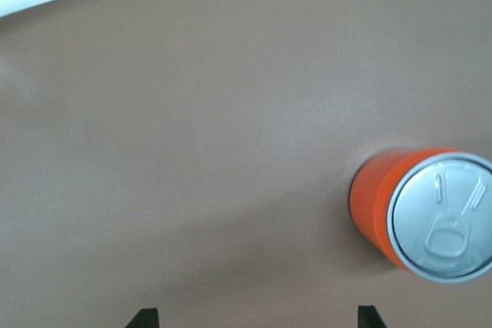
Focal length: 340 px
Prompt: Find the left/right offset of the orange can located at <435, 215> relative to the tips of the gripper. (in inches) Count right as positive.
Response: +8.1

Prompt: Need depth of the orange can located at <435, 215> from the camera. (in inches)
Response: 16.6

